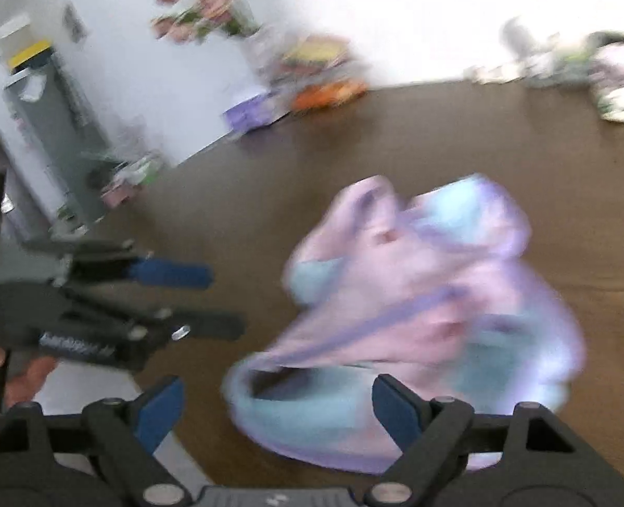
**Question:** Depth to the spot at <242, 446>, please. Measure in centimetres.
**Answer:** The spot at <242, 446> sits about 22.1 cm away.

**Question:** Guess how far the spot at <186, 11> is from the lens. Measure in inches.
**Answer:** 35.4 in, roughly.

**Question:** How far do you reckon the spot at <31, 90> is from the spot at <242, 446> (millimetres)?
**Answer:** Roughly 3407 mm in a straight line.

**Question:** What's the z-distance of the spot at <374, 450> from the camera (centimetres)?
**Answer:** Maybe 18.1 cm.

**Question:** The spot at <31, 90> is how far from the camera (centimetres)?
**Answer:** The spot at <31, 90> sits about 234.8 cm away.

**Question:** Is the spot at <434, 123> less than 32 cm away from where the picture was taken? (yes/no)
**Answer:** No

